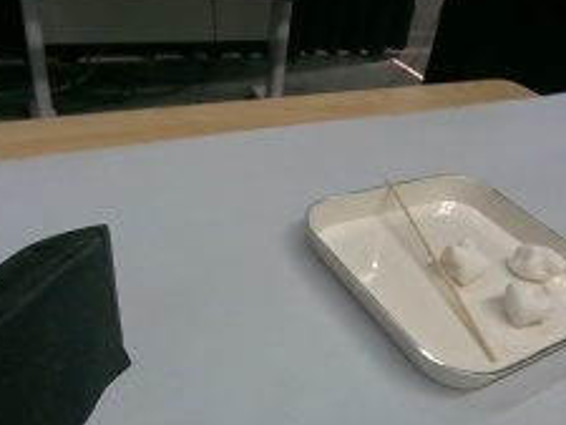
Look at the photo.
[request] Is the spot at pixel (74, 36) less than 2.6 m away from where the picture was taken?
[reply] Yes.
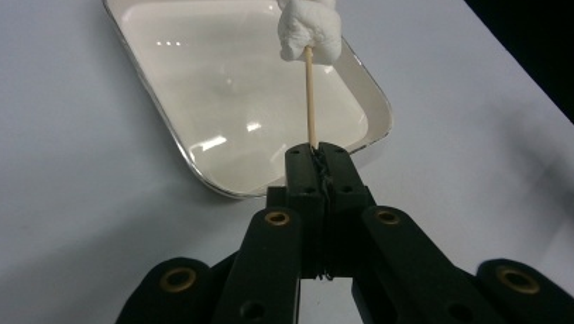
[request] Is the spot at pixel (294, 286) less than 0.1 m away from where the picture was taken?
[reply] Yes.
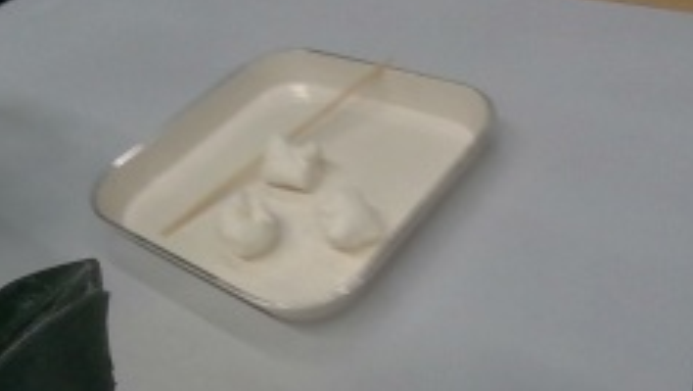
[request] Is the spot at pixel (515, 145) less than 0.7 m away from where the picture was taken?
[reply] Yes.
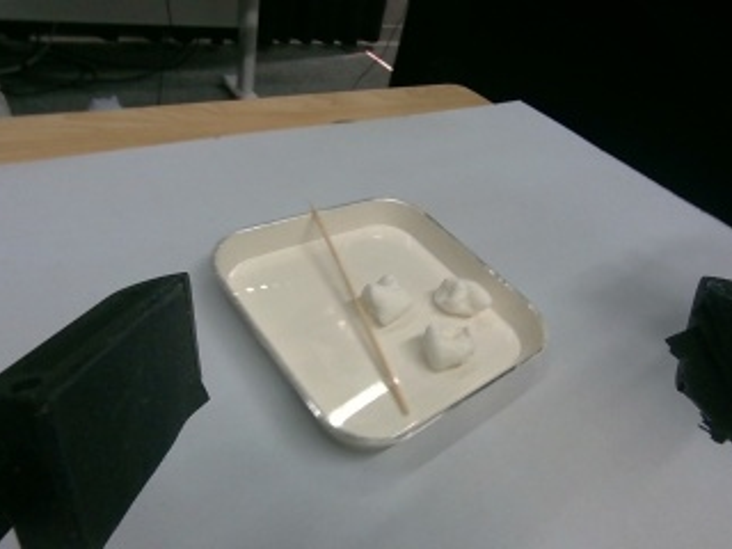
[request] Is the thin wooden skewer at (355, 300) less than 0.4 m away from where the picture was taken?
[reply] Yes.
